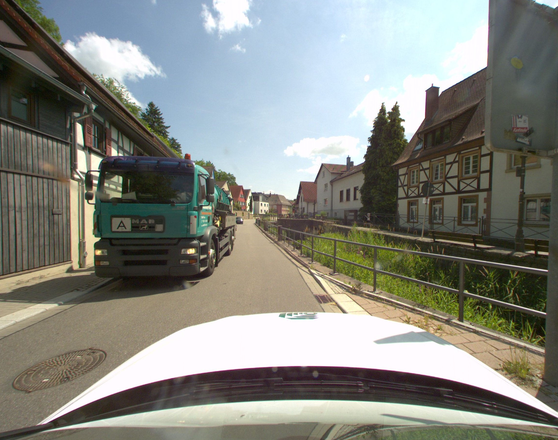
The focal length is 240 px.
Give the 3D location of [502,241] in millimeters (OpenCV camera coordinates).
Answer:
(9724, 926, 9576)

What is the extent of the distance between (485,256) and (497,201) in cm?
863

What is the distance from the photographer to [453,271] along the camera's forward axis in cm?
745

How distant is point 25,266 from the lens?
19.3 ft

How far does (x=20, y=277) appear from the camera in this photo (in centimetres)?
573

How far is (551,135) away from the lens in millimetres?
1904

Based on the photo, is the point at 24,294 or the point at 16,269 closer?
the point at 24,294

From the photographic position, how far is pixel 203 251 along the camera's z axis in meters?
6.12

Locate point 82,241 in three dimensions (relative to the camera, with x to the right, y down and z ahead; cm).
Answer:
(-576, 62, 740)

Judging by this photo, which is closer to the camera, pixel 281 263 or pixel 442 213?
pixel 281 263

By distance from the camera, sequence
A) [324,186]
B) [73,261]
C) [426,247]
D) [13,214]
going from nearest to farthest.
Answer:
[13,214] → [73,261] → [426,247] → [324,186]

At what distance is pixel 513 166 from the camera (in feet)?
38.2

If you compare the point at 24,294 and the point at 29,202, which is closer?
the point at 24,294

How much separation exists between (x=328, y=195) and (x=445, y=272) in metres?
33.8

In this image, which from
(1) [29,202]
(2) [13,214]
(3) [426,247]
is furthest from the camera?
(3) [426,247]

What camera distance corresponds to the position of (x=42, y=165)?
21.1ft

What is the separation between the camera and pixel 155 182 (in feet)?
24.5

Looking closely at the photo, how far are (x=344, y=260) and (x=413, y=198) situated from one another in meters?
15.7

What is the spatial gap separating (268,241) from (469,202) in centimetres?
1372

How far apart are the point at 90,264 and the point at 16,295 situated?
2.97 metres

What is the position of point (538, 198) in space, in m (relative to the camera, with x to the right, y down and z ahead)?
(12.76, -1.07, 10.72)

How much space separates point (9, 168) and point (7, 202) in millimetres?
801

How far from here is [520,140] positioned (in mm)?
2009
